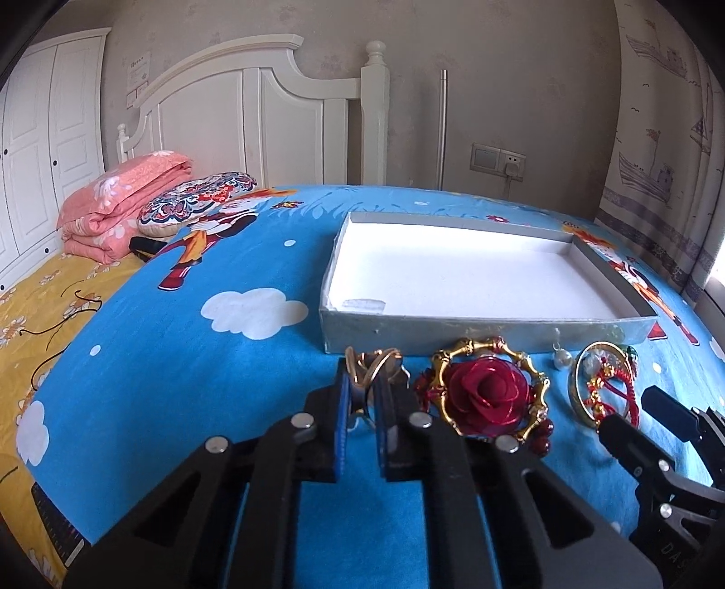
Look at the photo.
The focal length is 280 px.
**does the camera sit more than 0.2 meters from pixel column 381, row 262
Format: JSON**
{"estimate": true}

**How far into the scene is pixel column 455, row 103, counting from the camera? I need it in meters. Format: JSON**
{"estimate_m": 0.656}

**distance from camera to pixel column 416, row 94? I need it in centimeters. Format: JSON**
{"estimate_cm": 67.5}

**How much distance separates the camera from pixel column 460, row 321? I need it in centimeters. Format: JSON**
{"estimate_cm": 14.6}

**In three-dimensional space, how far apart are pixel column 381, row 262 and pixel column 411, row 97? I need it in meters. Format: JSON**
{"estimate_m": 0.735}

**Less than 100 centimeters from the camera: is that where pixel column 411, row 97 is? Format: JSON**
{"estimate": true}

